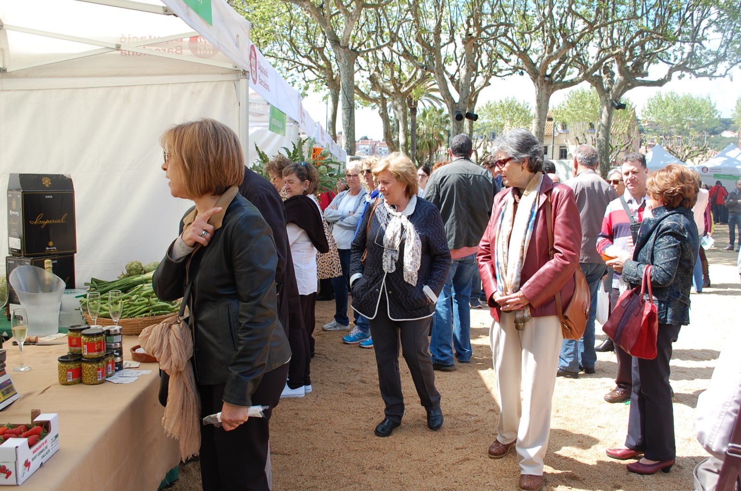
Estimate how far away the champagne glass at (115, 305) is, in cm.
281.1
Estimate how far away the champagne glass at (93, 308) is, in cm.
277.9
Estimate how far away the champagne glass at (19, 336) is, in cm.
252.1
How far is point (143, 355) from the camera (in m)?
2.812
